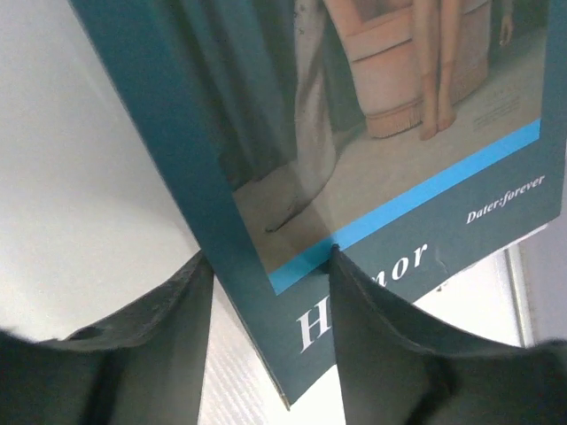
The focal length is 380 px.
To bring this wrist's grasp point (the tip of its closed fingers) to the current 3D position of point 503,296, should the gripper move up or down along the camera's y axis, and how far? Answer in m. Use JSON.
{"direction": "down", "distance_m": 0.036}

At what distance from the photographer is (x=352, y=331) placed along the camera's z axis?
0.100m

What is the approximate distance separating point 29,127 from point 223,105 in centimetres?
7.4

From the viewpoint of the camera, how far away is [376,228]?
0.149m

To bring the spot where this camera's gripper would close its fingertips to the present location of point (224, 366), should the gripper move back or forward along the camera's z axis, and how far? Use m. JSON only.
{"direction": "forward", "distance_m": 0.039}

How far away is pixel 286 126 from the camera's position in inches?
4.60

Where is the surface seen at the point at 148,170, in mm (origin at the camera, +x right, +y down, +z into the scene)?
(-52, -16, 147)

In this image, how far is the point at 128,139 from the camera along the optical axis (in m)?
0.140

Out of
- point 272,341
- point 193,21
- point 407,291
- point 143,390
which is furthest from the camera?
point 407,291

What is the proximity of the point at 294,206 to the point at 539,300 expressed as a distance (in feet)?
0.824

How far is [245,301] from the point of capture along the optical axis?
13.3 cm

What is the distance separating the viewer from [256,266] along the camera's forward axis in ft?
0.427

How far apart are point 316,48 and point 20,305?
14.5cm

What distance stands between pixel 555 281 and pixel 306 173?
0.795 feet

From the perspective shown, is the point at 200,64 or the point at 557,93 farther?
the point at 557,93

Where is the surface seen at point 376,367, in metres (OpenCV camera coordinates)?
(0.019, 0.031, 0.076)

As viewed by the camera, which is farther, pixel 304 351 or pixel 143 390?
pixel 304 351

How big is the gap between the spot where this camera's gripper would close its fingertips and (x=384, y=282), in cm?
5.1

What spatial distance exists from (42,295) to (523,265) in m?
0.284

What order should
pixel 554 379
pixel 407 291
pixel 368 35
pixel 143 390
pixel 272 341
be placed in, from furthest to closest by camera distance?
pixel 407 291 → pixel 272 341 → pixel 368 35 → pixel 143 390 → pixel 554 379

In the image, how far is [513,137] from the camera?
0.161 metres

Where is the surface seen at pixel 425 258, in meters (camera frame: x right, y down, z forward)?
(0.062, 0.020, 0.167)

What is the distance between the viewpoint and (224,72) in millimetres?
102

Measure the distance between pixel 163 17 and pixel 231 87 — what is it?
0.024 metres

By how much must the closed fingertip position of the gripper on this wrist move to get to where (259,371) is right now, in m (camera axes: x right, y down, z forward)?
(-0.008, 0.066, 0.048)

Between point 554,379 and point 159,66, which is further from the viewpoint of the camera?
point 159,66

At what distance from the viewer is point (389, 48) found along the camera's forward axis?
12.1 cm
